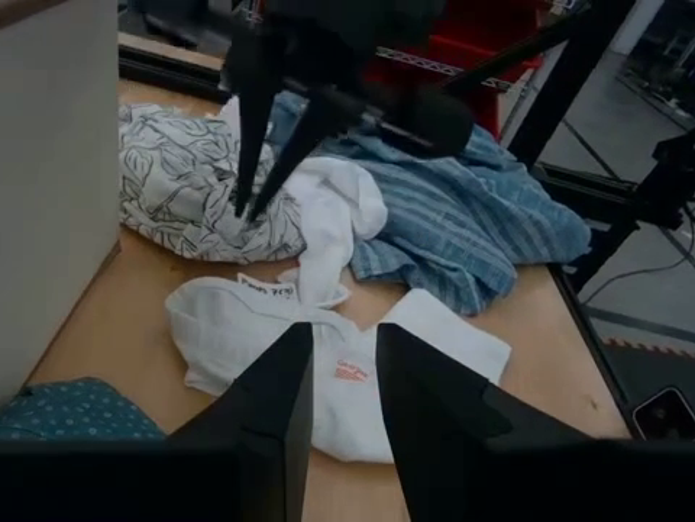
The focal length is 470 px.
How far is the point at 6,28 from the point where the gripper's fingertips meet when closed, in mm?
186

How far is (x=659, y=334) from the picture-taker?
2.230 metres

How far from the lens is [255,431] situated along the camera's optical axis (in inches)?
2.34

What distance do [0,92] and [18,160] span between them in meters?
0.034

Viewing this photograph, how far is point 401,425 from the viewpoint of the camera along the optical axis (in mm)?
89

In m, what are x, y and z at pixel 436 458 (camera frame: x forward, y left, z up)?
(0.074, -0.014, -0.031)

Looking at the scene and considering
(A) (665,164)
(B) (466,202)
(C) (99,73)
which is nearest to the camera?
(C) (99,73)

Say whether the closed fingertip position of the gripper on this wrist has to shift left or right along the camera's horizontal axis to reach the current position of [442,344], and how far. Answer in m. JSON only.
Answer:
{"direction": "right", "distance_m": 0.078}

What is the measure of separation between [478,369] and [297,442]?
0.345 metres

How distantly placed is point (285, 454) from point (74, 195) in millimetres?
266

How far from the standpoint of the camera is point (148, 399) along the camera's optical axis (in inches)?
11.17

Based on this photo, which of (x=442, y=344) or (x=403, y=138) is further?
(x=442, y=344)

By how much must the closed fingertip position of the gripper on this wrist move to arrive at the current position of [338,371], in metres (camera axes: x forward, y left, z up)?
(0.208, 0.007, -0.055)

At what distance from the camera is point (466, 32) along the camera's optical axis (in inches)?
81.22

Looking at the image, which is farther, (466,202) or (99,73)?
(466,202)

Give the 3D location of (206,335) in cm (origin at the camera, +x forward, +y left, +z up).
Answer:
(30.1, 9.3, -4.9)

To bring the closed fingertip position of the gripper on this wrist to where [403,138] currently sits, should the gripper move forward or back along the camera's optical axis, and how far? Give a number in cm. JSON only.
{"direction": "forward", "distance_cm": 16.8}

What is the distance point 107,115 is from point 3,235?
110 mm

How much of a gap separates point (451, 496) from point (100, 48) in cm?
27.9

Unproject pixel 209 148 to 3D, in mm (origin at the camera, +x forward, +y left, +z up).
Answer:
(421, 127, 103)

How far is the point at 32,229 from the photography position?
23.0cm

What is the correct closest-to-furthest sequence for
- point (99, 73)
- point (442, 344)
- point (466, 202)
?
point (99, 73) → point (442, 344) → point (466, 202)

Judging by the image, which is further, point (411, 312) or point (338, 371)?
point (411, 312)

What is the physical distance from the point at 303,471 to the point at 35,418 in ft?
0.667

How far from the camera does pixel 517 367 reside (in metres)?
0.420

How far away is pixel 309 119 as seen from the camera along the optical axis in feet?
0.798

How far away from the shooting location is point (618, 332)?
2136 millimetres
